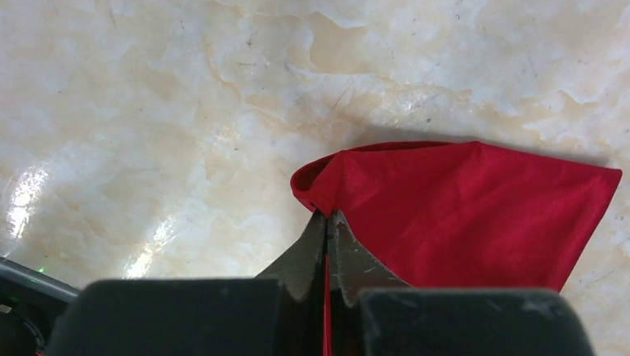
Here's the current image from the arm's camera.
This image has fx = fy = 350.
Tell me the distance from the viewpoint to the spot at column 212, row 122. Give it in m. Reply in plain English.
The spot at column 212, row 122 has a depth from the camera of 0.204m.

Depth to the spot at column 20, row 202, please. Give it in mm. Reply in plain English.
The spot at column 20, row 202 is at a depth of 226mm.

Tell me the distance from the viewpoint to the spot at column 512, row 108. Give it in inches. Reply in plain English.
In camera coordinates, the spot at column 512, row 108 has a depth of 8.0in.

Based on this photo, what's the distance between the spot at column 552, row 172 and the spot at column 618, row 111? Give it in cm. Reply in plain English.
The distance of the spot at column 552, row 172 from the spot at column 618, row 111 is about 5.1cm.

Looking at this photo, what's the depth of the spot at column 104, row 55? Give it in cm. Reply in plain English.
The distance between the lens and the spot at column 104, row 55 is 18.6cm.

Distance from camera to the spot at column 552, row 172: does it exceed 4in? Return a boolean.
true

